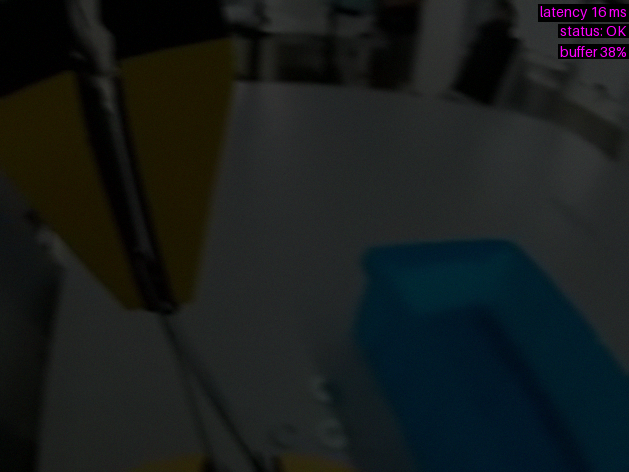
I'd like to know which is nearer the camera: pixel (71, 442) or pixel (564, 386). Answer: Pixel (71, 442) is closer to the camera.
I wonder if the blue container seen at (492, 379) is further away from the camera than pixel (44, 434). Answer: Yes
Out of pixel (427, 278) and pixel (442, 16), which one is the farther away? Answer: Pixel (442, 16), I'd say.
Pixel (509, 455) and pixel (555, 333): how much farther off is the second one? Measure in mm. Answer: 36 mm more distance.
